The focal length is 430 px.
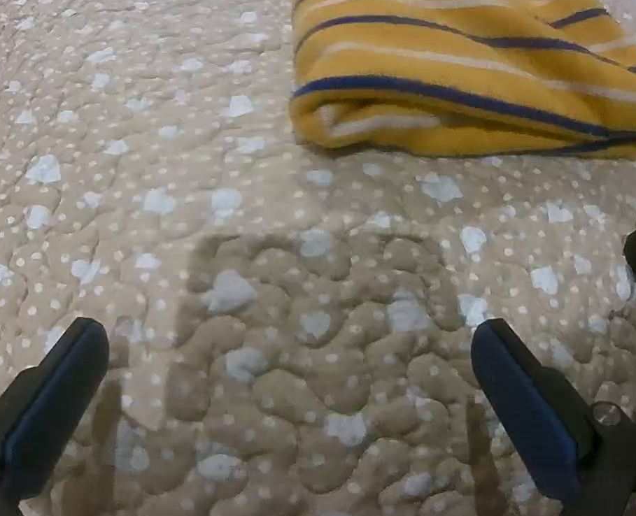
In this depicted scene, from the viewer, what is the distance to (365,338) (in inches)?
5.33

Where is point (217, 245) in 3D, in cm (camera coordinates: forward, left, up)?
(15.0, 3.6, 0.4)

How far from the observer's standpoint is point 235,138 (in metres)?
0.181

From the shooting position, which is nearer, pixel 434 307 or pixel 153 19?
pixel 434 307

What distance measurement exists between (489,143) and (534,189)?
3.0 cm

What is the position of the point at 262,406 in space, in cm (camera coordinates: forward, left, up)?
(12.1, 1.6, -4.4)

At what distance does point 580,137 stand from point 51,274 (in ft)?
0.787

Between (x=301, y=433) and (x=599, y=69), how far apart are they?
0.200 metres

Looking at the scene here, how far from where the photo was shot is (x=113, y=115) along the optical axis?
18.4cm

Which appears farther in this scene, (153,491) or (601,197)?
(601,197)

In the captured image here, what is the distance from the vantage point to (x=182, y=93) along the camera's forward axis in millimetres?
196

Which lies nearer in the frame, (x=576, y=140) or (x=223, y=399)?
(x=223, y=399)

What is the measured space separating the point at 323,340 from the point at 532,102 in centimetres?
13.4

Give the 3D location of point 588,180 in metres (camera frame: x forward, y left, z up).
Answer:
(0.190, -0.142, 0.035)

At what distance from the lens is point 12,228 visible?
14.0 cm

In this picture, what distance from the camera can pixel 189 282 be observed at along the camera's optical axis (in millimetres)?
140

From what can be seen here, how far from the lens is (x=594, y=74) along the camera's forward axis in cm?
15.9

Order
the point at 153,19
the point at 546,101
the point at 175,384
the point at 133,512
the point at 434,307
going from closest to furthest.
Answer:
the point at 133,512
the point at 175,384
the point at 434,307
the point at 546,101
the point at 153,19

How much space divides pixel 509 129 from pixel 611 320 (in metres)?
0.097

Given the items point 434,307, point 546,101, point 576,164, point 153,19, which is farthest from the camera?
point 153,19

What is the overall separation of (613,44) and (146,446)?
0.899ft

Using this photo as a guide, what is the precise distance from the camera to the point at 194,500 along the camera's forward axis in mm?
103

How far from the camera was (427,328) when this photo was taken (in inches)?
5.48
